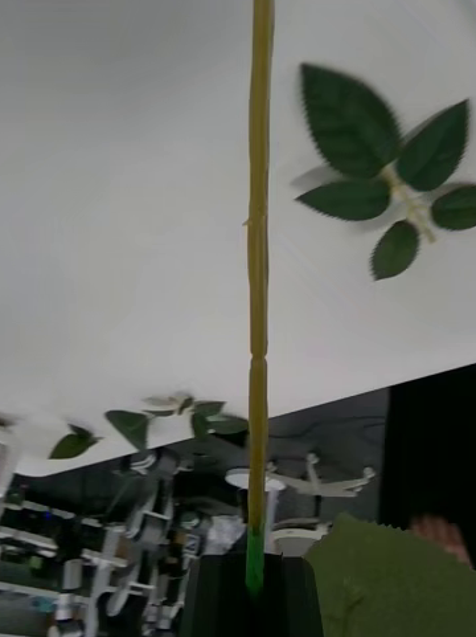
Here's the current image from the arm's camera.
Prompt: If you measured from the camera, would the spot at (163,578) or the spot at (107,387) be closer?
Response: The spot at (107,387).

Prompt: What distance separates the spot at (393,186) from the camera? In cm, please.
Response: 31.6 centimeters.

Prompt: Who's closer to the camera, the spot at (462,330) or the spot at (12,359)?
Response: The spot at (462,330).

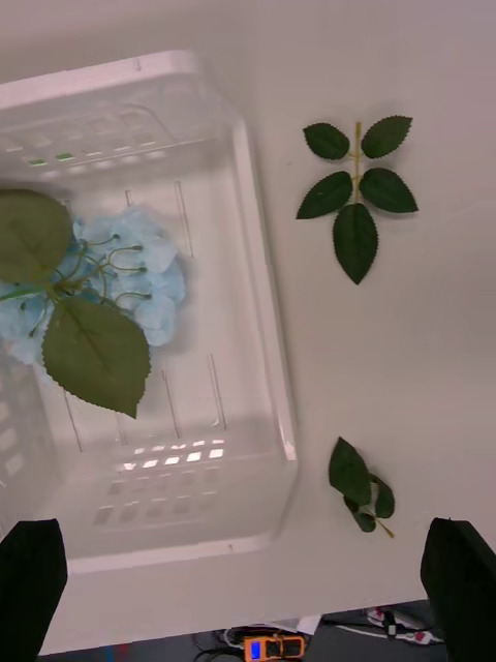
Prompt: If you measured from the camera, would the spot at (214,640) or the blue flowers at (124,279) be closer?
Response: The blue flowers at (124,279).

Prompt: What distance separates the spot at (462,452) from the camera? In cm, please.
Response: 43.6 centimeters.

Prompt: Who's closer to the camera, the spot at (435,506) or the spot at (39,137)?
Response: The spot at (39,137).

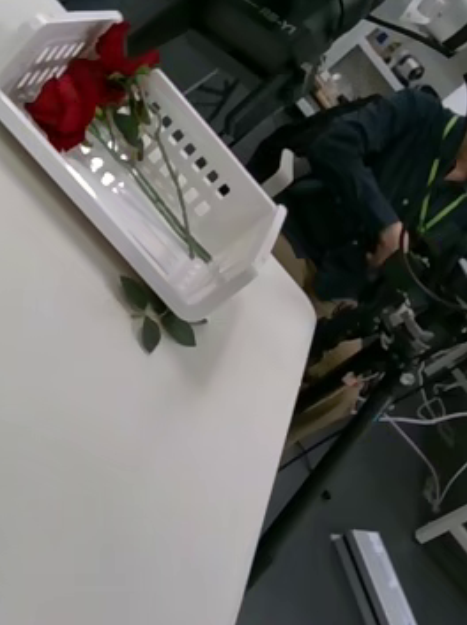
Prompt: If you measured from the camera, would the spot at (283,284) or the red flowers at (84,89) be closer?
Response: The red flowers at (84,89).

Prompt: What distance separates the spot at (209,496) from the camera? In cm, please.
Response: 67.3 centimeters.

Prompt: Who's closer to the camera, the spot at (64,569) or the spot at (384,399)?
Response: The spot at (64,569).

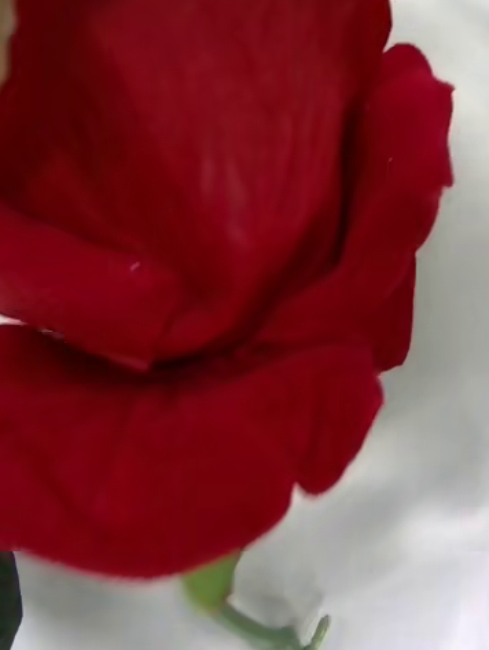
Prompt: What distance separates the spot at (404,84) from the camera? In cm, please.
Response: 6.1 centimeters.

